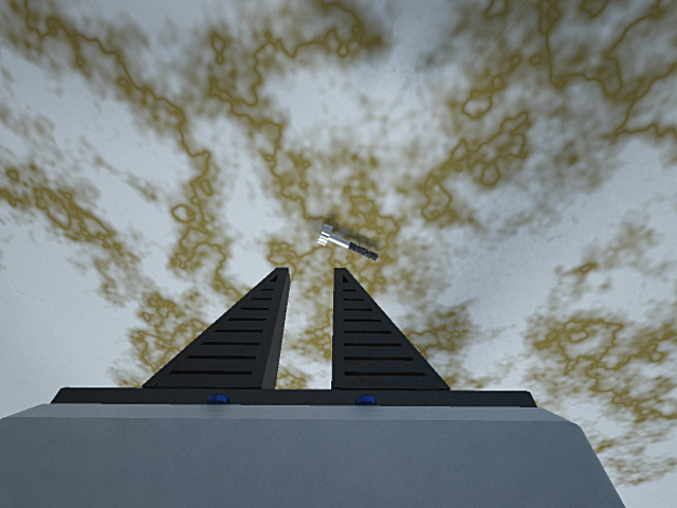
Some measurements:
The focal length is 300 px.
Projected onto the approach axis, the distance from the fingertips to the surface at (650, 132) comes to 0.090 meters.
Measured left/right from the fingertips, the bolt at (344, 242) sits 0.014 meters to the right.
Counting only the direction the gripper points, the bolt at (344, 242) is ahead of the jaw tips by 0.078 meters.
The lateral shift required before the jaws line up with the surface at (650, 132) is 0.188 meters to the right.
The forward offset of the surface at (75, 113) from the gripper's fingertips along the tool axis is 0.121 meters.
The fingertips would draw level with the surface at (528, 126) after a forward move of 0.096 meters.
